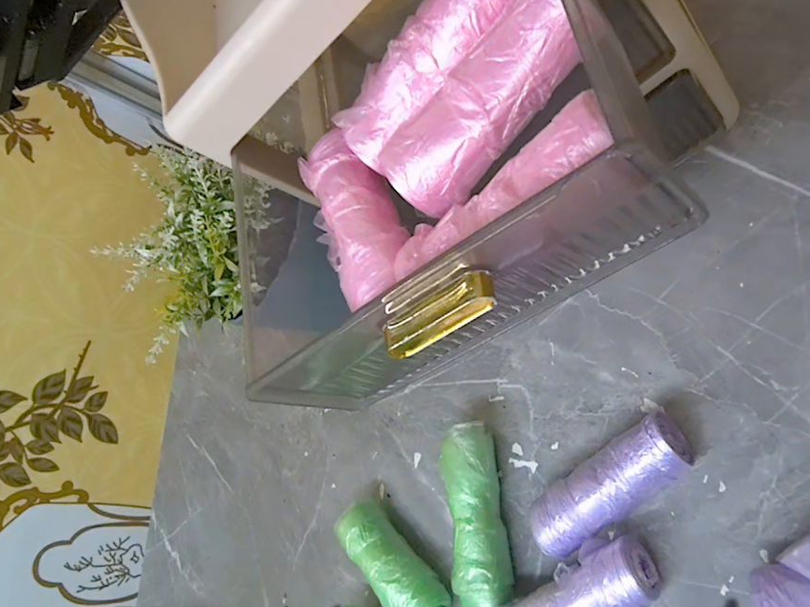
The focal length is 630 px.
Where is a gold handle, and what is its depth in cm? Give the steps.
Position in the image: (462, 298)
Edges: (385, 338), (493, 282)
Apparent size = √((493 − 385)² + (338 − 282)²) = 122 px
Actual size ≈ 4.5 cm
Depth = focal length × actual size / apparent size = 630 × 4.5 / 122 = 23.2 cm
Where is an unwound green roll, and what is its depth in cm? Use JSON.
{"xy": [412, 595], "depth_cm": 42.0}
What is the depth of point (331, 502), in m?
0.533
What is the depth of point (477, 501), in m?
0.408
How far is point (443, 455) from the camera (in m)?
0.421
